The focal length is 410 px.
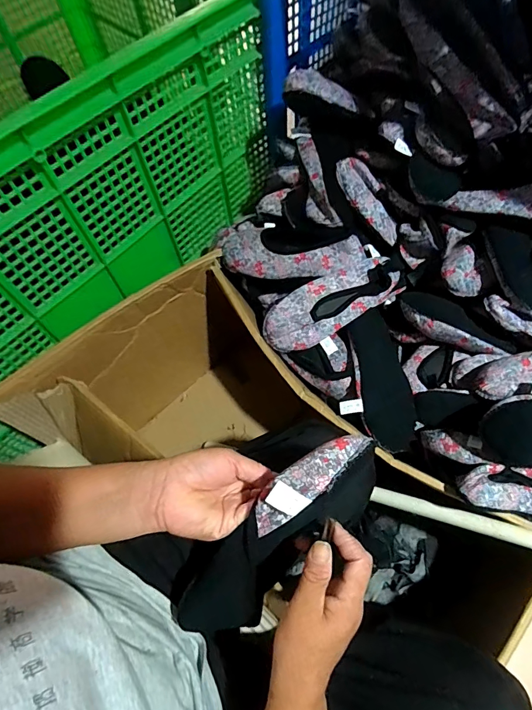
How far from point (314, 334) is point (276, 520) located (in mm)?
395

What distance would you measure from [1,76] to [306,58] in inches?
28.53

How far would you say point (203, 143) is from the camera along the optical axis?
2.609 ft

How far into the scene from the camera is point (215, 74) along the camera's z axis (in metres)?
0.745

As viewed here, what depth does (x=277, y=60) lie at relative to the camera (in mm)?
790

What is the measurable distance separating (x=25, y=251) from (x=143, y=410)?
0.364 m

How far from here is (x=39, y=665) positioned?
243 millimetres

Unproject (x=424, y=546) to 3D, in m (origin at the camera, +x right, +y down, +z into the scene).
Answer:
(0.296, 0.360, 0.681)

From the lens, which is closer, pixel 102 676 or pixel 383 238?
pixel 102 676

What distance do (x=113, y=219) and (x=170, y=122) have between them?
17.5 centimetres

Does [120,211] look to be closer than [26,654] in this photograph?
No

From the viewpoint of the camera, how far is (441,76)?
0.684 metres

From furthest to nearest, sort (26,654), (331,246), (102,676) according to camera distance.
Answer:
(331,246), (102,676), (26,654)

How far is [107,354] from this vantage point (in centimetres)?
75.5

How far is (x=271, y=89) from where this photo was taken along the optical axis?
827 millimetres

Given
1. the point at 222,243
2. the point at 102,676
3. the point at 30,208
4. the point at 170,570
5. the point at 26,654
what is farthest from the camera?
the point at 222,243

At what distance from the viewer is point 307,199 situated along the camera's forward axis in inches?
29.65

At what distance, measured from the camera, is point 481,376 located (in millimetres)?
578

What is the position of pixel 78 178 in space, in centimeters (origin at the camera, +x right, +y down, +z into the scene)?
(-25.3, -23.6, 65.3)

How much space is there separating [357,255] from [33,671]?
676mm

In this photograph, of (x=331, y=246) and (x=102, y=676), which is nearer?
(x=102, y=676)

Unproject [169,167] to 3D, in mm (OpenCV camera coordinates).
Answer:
(-153, -305, 770)

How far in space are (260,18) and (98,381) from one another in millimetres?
670
